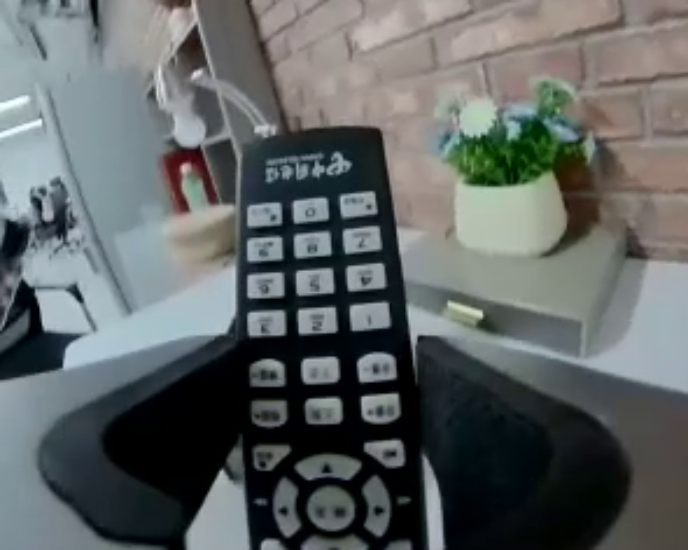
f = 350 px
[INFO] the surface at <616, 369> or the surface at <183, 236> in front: the surface at <616, 369>
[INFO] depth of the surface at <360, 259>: 10.3cm
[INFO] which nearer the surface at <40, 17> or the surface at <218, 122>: the surface at <218, 122>
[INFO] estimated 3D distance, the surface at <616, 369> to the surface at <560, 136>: 21.4cm
